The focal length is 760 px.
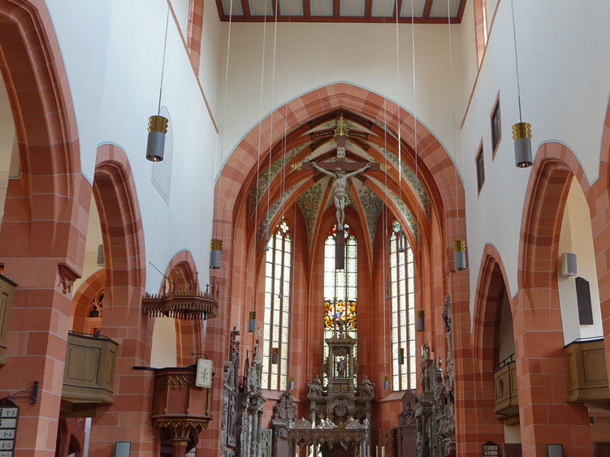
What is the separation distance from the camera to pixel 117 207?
12.5 m

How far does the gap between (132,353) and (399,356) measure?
15.5 metres

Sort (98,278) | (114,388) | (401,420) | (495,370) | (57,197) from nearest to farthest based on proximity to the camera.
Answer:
(57,197) → (114,388) → (495,370) → (98,278) → (401,420)

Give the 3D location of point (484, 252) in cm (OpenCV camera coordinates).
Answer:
(394, 53, 1648)

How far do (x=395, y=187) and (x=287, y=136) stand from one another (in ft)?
19.7

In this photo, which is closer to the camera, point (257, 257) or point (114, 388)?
point (114, 388)

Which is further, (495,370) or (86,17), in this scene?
(495,370)

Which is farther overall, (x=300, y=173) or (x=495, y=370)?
(x=300, y=173)

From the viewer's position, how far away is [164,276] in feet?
48.2

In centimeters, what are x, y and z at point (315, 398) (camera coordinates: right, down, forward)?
(39, 614, 2746)

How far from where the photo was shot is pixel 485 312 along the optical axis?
1694cm

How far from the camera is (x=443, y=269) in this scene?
74.0 feet

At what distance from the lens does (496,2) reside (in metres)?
15.2

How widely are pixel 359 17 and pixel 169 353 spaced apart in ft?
33.6

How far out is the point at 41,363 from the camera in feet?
29.3

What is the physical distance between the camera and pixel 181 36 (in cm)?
1603

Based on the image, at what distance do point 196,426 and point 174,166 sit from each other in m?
5.14

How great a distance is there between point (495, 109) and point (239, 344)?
1136cm

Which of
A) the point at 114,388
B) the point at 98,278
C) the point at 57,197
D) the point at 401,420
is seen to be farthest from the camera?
the point at 401,420

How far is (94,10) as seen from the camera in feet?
34.4

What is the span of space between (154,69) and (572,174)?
24.5 ft

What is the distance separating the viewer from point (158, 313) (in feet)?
44.4

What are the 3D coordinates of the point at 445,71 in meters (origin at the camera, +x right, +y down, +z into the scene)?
(3.75, -4.18, 20.11)
